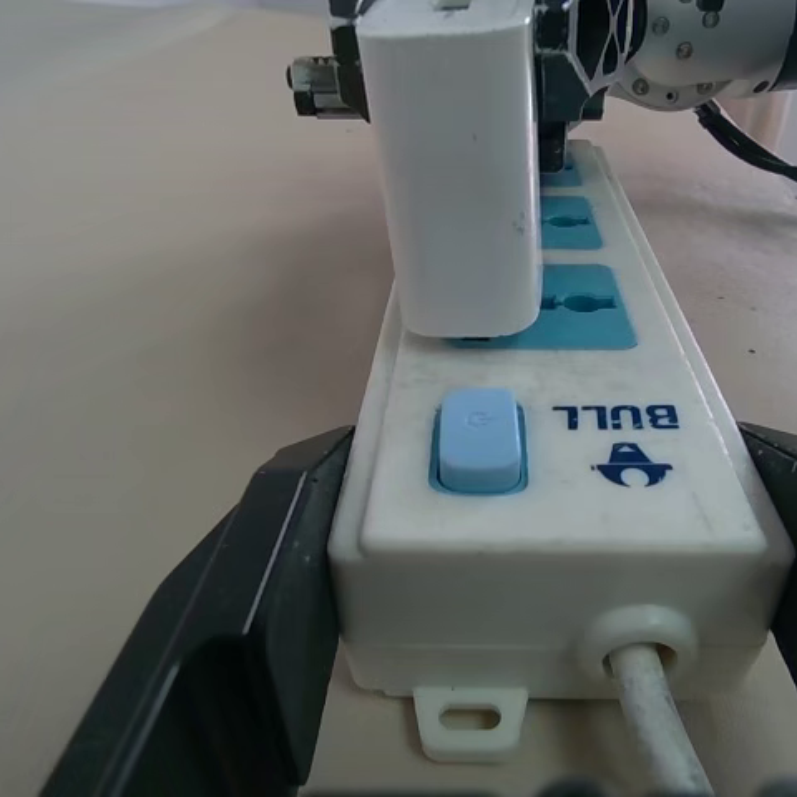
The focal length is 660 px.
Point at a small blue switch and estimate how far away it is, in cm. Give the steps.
Location: (480, 432)
Edge pixels: (435, 441), (522, 441)
Apparent size = 522 − 435 = 87 px
Real size ≈ 1.1 cm
Depth = focal length × real size ÷ apparent size = 660 × 1.1 ÷ 87 = 8.3 cm
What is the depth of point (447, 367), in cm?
10.7
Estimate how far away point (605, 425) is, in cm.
9.5
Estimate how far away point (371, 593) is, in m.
0.081
